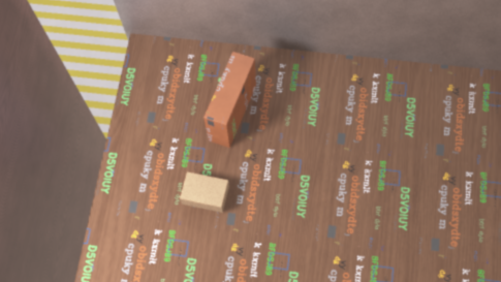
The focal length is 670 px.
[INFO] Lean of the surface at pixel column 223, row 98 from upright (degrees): 90°
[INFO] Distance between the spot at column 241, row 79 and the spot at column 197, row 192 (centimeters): 22.3 centimeters
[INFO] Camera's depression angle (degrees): 66°
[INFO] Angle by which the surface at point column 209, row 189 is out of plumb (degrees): 90°
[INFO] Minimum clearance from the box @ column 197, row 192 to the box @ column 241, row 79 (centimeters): 7.6 centimeters
